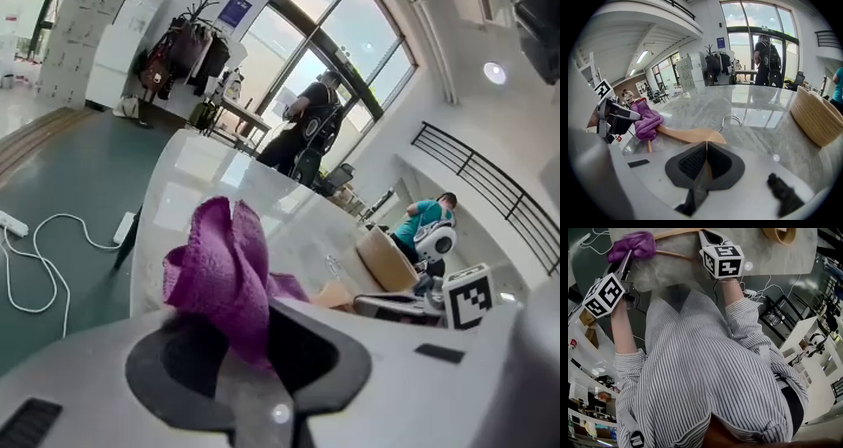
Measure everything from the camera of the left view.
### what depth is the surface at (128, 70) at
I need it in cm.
It's 117 centimeters away.

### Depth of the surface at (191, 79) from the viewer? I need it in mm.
It's roughly 1756 millimeters from the lens.

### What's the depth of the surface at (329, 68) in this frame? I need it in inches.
About 110 inches from the camera.

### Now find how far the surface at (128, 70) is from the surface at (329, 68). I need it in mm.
That's roughly 3425 millimeters.

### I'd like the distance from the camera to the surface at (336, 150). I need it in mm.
Estimated at 4266 millimeters.

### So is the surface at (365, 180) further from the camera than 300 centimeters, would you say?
Yes.

